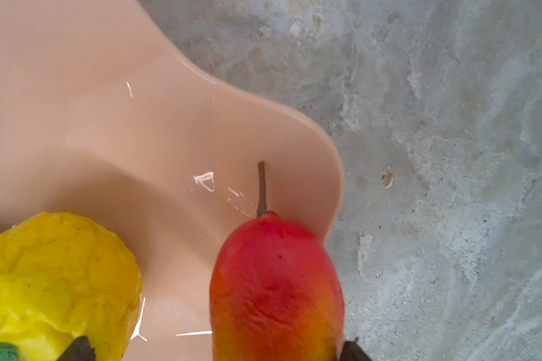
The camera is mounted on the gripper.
Q1. Cutting the photo along a vertical line between the red-orange mango and the bumpy yellow citrus, which half, left or right, would the red-orange mango end up in?
A) left
B) right
A1. B)

Q2. If the camera rolled a full turn around its lens axis, which side of the image would the bumpy yellow citrus be on, right or left?
A) left
B) right
A2. A)

